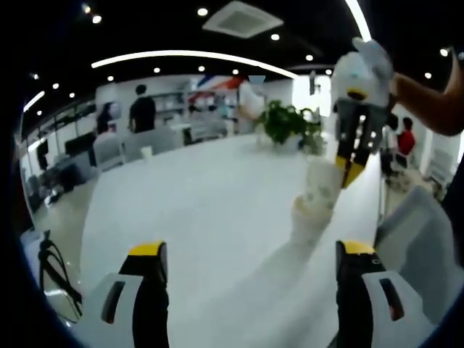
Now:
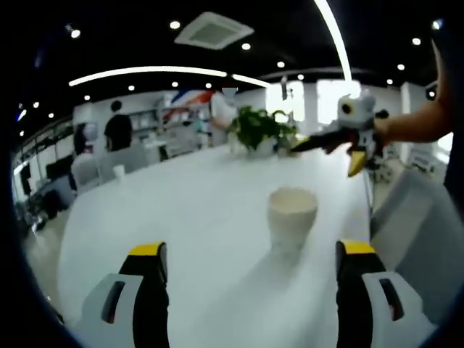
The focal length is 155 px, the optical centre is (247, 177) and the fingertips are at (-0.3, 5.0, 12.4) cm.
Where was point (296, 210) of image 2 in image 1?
[313, 207]
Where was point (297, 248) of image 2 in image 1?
[308, 244]
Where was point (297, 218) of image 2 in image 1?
[313, 214]
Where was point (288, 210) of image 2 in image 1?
[305, 207]
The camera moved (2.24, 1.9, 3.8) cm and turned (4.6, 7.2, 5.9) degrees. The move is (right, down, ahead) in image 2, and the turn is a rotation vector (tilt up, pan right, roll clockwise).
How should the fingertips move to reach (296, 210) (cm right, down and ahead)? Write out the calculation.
Match in image 1: (313, 207)
Lens distortion: small
Corrected for the turn = (313, 207) rotated by (-4.6, -7.2, -5.9) degrees = (295, 213)
Disparity in y = 213 - 210 = 3 px, too small to triangulate
Depth by eye ~ 18.9 cm
Right of the camera ~ 6.3 cm
Down from the camera ~ 4.2 cm
From the fingertips = (right, down, depth) - fingertips = (6.3, 4.2, 18.9) - (-0.3, 5.0, 12.4) = (6.6, -0.8, 6.5) cm
Would closing now pinch that exact spot? no
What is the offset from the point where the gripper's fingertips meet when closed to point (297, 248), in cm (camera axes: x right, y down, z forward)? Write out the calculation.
Match in image 1: (308, 244)
Lens distortion: too large to triangulate
Depth by eye ~ 23.2 cm
Right of the camera ~ 8.4 cm
Down from the camera ~ 11.9 cm
From the fingertips = (right, down, depth) - fingertips = (8.4, 11.9, 23.2) - (-0.3, 5.0, 12.4) = (8.7, 6.9, 10.8) cm
Would closing now pinch that exact spot? no
